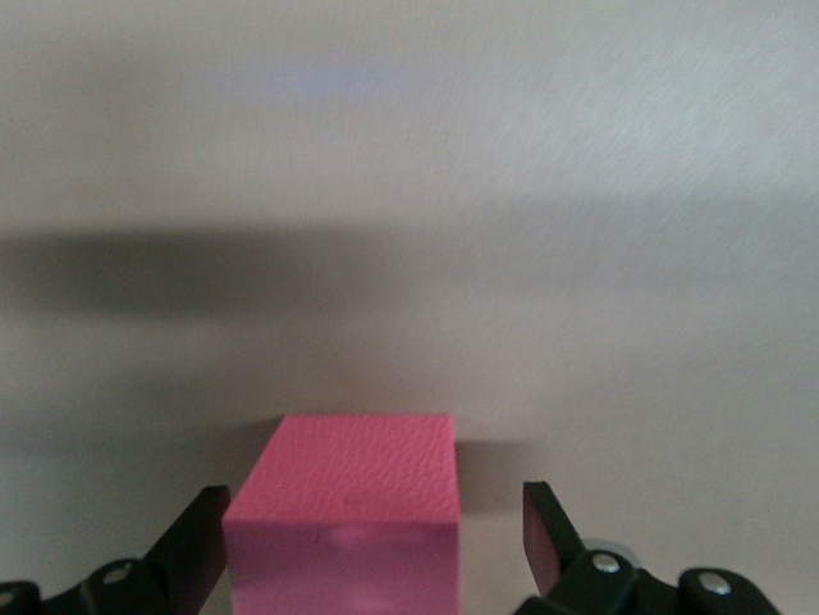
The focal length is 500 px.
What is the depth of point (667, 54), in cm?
14.8
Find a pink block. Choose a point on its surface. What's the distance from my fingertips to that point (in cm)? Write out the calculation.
Where the fingertips would meet: pixel (379, 490), depth ≈ 16.4 cm
Pink block: pixel (339, 524), depth ≈ 11.7 cm
Forward = object depth − fingertip depth = 11.7 − 16.4 = -4.7 cm
Right of the fingertips ≈ -0.7 cm
Down from the fingertips ≈ -0.9 cm
Total distance = √(forward² + right² + down²) = √((-4.7)² + (-0.7)² + (-0.9)²) = 4.8 cm
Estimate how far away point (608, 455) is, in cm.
17.7
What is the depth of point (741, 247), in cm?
16.0
